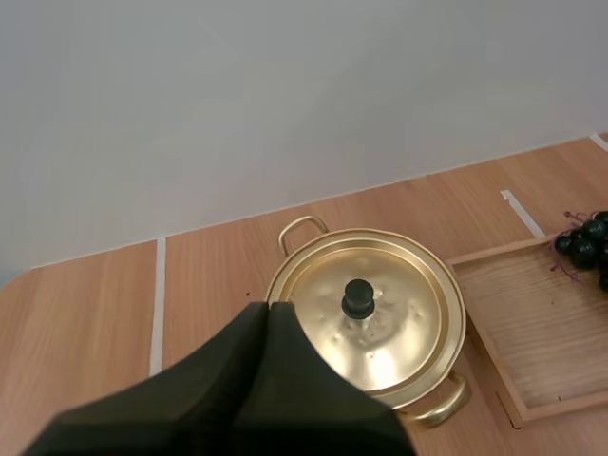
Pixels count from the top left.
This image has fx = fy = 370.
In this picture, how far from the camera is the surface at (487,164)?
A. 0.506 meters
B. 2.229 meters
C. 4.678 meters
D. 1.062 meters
A. 0.506 meters
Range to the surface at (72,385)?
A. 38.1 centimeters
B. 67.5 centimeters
A. 38.1 centimeters
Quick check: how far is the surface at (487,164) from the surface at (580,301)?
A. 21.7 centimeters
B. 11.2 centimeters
A. 21.7 centimeters
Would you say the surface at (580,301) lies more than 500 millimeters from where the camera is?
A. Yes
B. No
B. No
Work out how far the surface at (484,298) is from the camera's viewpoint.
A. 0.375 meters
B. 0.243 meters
A. 0.375 meters
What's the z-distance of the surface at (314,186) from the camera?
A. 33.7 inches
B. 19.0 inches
B. 19.0 inches
